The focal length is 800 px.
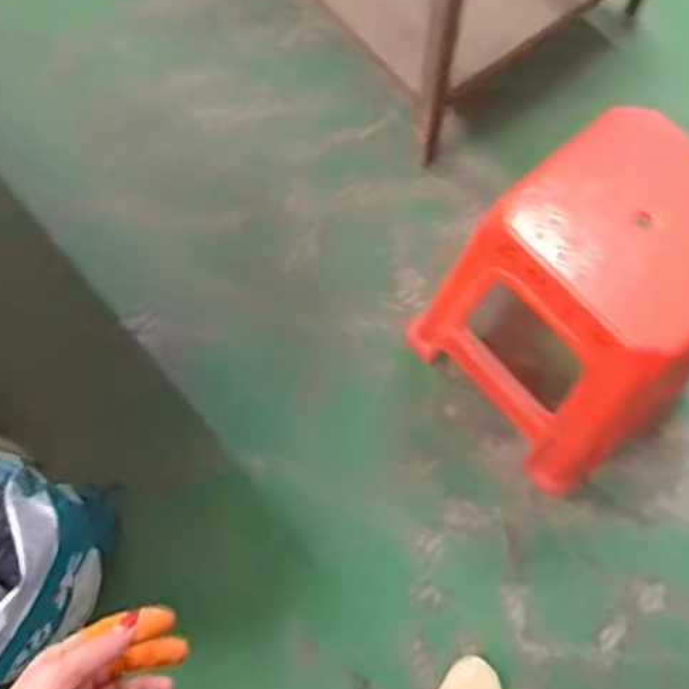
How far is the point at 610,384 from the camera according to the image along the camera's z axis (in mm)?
1046

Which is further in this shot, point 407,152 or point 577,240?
point 407,152

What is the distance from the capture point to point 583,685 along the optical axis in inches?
52.32

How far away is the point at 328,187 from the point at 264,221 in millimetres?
142

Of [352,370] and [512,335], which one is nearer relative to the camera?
[512,335]

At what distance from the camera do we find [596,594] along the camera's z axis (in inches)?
54.38

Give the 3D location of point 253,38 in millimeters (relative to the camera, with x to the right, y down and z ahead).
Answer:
(-192, -643, 1639)

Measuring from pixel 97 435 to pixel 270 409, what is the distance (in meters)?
0.320

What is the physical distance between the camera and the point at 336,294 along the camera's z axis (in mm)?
1541

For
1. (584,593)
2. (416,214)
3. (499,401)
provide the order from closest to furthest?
(499,401) → (584,593) → (416,214)

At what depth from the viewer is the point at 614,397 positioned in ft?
3.529

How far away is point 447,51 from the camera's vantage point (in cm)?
120.2

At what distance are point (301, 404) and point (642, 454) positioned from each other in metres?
0.631

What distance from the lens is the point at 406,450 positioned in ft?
4.987

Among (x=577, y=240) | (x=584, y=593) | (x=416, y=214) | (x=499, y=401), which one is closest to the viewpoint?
(x=577, y=240)

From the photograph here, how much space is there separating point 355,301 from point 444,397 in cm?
27.0

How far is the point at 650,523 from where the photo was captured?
1.408 metres

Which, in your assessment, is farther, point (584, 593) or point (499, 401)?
point (584, 593)

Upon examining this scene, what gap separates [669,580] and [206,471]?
0.811 meters

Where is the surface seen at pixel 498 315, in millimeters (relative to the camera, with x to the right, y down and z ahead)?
(277, -54, 1430)

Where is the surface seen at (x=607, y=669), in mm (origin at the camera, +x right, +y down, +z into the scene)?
(427, 525, 1333)

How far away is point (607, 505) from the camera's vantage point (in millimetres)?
1424

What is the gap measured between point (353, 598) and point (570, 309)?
30.63 inches
